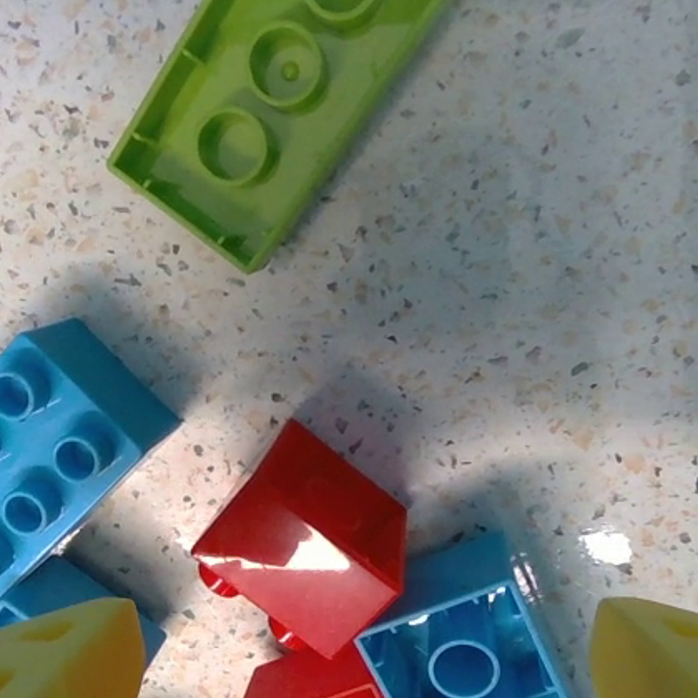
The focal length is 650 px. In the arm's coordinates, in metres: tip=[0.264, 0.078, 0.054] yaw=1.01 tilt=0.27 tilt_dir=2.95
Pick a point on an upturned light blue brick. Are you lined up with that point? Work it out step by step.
Upturned light blue brick: at (477, 690)
Where the gripper would land: (372, 579)
Error right in the picture ≈ 0.019 m
Error up in the picture ≈ -0.028 m
Picture right, in the arm's axes = (cos(yaw), sin(yaw)) = (cos(1.01), sin(1.01)) = (0.532, 0.847)
Picture up, in the arm's axes = (-sin(yaw), cos(yaw)) = (-0.847, 0.532)
Move = error right * picture right + error up * picture up = 0.019 * (0.532, 0.847) + (-0.028) * (-0.847, 0.532) = (0.034, 0.001) m
New position = tip + move = (0.264, 0.078) + (0.034, 0.001) = (0.298, 0.079) m
Distance to move = sqrt(0.034^2 + 0.001^2) = 0.034 m
Lined up (within 0.02 m)? 0.034 >= 0.02, so no
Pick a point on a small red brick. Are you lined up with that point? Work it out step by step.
Small red brick: at (303, 557)
Where the gripper would land: (372, 579)
Error right in the picture ≈ -0.011 m
Error up in the picture ≈ 0.004 m
Picture right, in the arm's axes = (cos(yaw), sin(yaw)) = (cos(1.01), sin(1.01)) = (0.532, 0.847)
Picture up, in the arm's axes = (-sin(yaw), cos(yaw)) = (-0.847, 0.532)
Move = error right * picture right + error up * picture up = -0.011 * (0.532, 0.847) + 0.004 * (-0.847, 0.532) = (-0.009, -0.007) m
New position = tip + move = (0.264, 0.078) + (-0.009, -0.007) = (0.255, 0.071) m
Distance to move = sqrt((-0.009)^2 + (-0.007)^2) = 0.011 m
Lined up (within 0.02 m)? 0.011 < 0.02, so yes
